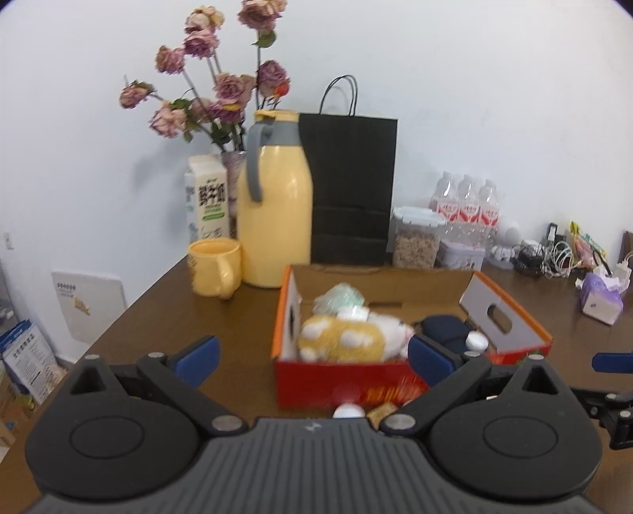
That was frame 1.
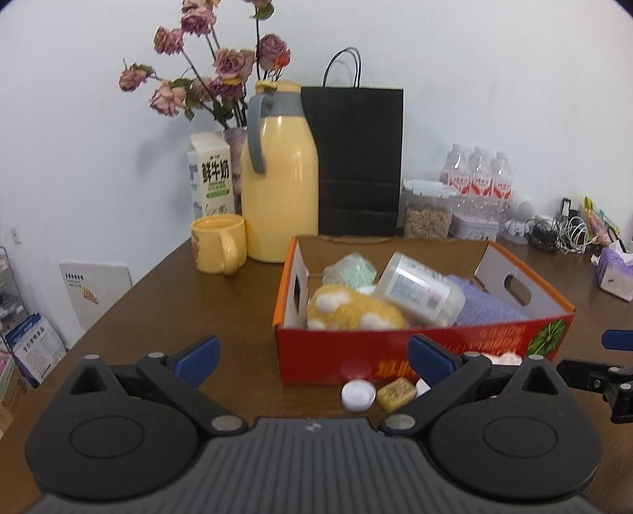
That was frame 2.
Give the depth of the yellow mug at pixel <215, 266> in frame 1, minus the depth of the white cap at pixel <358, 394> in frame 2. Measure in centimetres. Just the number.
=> 22.3
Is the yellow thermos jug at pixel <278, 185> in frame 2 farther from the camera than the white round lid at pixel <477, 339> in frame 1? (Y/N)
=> Y.
